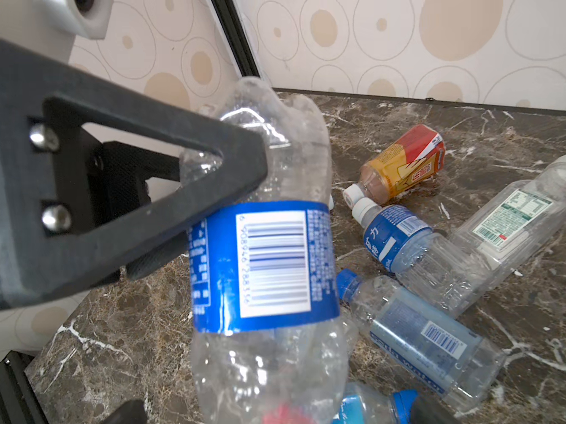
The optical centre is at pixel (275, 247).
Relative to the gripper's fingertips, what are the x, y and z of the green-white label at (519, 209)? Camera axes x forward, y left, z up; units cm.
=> (18.1, -23.5, 8.8)
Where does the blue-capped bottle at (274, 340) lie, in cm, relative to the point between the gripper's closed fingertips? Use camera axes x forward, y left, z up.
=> (-0.3, 0.0, 2.4)
